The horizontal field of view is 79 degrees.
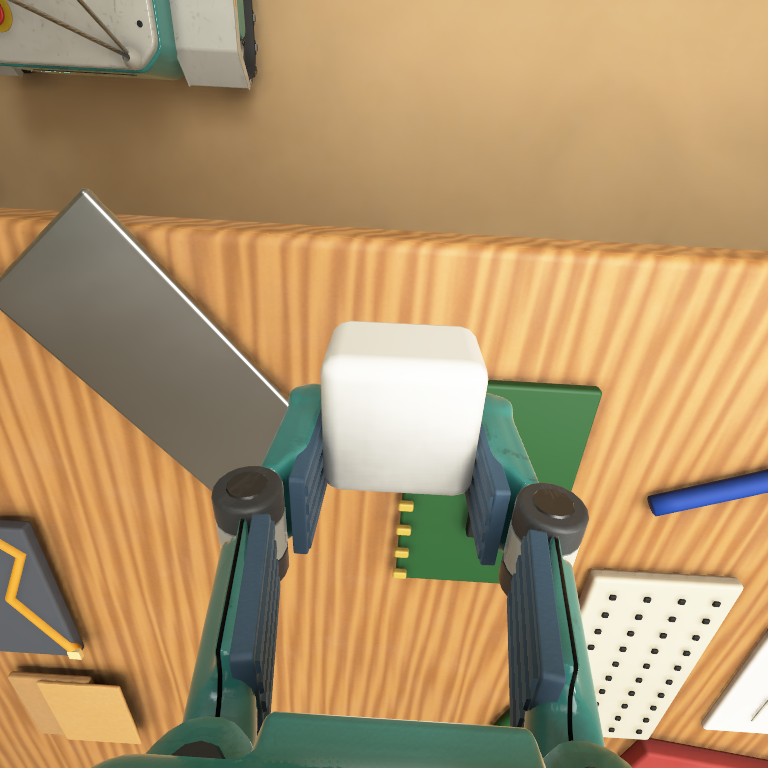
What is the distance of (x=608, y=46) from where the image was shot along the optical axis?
846 millimetres

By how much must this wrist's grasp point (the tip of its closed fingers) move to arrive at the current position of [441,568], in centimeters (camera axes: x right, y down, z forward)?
(4.6, 14.1, 27.1)

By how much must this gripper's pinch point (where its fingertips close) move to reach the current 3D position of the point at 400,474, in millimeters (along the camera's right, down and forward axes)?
(0, 4, -15)

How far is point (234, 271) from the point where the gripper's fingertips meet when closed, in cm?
20.9

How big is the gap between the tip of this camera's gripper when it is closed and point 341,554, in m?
0.31

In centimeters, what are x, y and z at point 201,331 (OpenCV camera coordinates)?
(-12.0, -3.5, 30.8)

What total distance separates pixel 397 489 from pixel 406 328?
4.2cm

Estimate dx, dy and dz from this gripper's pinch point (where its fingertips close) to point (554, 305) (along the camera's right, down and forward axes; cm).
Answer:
(10.5, -6.9, 16.4)

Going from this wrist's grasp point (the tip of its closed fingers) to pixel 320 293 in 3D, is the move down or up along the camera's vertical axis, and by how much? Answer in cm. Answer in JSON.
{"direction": "up", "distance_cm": 7.7}

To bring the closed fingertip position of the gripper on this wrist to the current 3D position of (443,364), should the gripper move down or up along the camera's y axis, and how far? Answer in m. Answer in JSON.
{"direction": "up", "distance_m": 0.023}

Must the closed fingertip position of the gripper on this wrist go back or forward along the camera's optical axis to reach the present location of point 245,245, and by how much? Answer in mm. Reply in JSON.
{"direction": "forward", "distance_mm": 153}

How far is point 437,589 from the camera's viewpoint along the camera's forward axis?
0.43m

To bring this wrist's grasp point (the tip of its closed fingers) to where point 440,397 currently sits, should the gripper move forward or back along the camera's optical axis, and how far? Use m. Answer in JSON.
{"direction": "back", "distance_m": 0.027}

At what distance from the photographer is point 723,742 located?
1.790 ft

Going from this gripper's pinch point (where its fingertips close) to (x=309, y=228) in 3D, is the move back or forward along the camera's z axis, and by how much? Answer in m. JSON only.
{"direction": "forward", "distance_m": 0.167}

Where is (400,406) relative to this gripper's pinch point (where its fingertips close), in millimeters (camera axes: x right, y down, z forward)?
(0, -14, -25)

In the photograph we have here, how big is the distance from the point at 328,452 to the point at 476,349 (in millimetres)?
45

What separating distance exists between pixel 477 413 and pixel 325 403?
1.43 inches

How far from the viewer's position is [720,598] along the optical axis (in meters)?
0.41

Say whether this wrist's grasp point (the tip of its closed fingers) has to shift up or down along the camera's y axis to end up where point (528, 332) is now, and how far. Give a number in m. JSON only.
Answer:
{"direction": "up", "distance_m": 0.053}
